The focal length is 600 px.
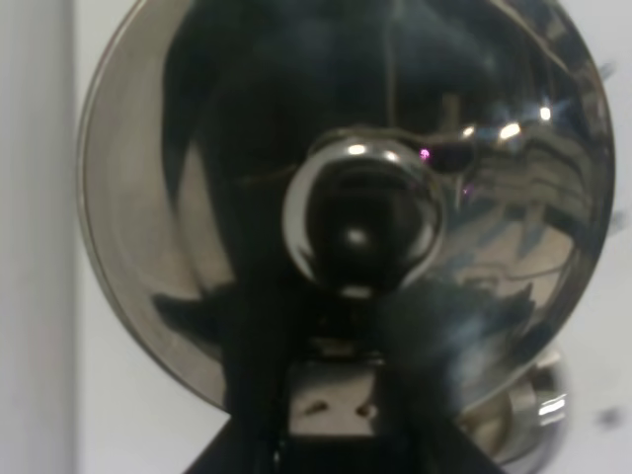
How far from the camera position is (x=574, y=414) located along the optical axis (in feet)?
0.950

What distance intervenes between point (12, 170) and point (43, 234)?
0.050 metres

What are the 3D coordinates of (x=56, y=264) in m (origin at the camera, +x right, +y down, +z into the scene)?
(-0.195, 0.018, 0.444)

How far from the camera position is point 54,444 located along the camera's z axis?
1.439 ft

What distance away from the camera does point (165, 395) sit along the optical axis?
403 mm

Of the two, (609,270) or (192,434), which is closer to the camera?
(609,270)

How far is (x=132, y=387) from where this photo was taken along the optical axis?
417mm

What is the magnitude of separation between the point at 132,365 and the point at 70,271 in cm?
9.4

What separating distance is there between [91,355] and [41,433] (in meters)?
0.062

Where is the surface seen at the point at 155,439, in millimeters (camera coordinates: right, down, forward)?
(-111, 135, 405)

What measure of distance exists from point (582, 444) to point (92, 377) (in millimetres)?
330

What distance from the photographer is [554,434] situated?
29.4cm

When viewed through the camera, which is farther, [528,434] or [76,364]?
[76,364]

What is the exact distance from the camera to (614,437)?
275 millimetres

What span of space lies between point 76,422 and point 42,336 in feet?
0.233

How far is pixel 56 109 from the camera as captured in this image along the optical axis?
449 mm

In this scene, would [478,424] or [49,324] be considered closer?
[478,424]

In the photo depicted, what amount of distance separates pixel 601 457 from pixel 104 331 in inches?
12.93

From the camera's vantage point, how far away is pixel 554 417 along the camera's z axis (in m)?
0.294

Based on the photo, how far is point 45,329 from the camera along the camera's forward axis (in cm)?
43.5

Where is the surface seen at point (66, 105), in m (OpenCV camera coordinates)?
(-0.192, -0.101, 0.456)
